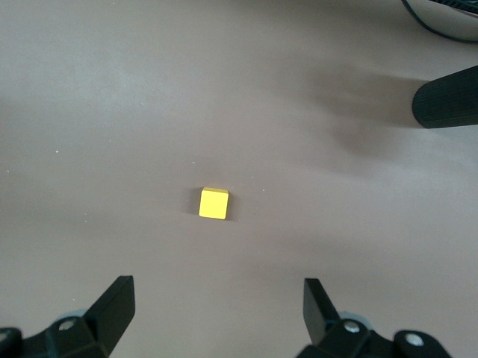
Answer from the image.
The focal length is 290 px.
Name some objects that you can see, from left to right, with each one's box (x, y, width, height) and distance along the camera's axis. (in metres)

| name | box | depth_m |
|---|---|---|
| yellow cube | [199, 187, 30, 32] | 0.538 |
| black cylinder | [412, 66, 66, 62] | 0.468 |

